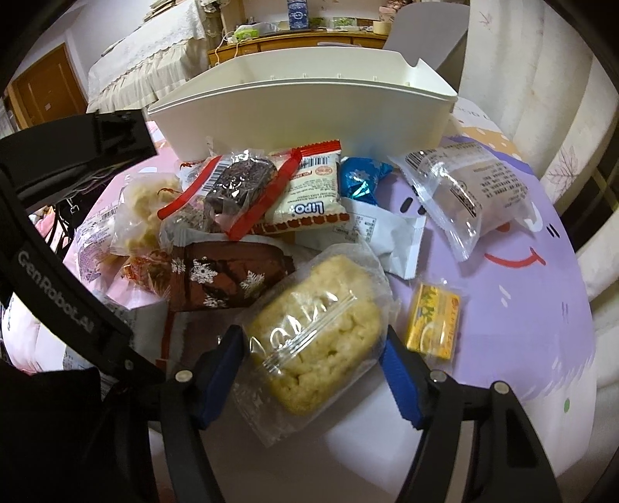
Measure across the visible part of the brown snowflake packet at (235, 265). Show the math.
Real size ≈ 3.7 cm
Edges: (231, 308), (238, 241)
Size in the image = √((238 − 231)² + (308 − 241)²) = 67 px
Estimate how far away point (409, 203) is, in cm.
17.9
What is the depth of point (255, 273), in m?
0.125
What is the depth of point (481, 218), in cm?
12.6
